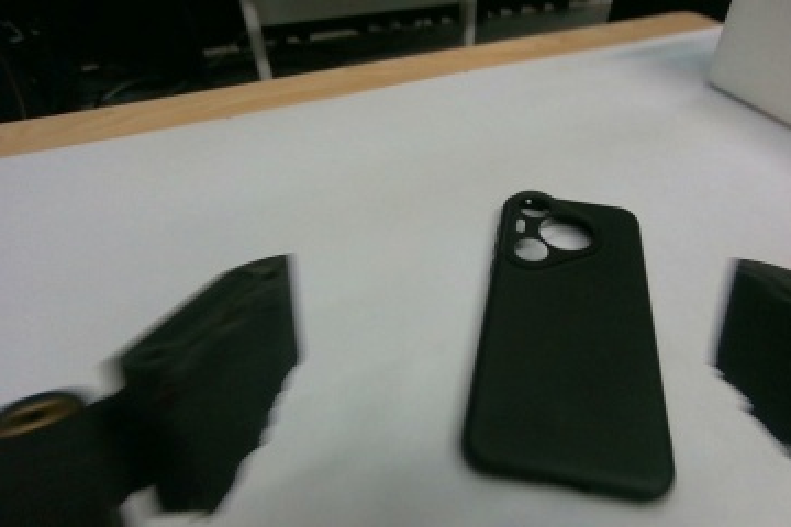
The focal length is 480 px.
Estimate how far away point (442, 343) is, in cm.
21.6
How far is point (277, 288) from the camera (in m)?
0.083
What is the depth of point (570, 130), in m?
0.361
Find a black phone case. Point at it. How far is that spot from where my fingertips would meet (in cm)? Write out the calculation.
Where the fingertips would meet: pixel (504, 295), depth ≈ 11.4 cm
Black phone case: pixel (567, 352), depth ≈ 20.6 cm
Forward = object depth − fingertip depth = 20.6 − 11.4 = 9.2 cm
Right of the fingertips ≈ 3.5 cm
Down from the fingertips ≈ 3.1 cm
Distance = √(forward² + right² + down²) = √(9.2² + 3.5² + 3.1²) = 10.3 cm
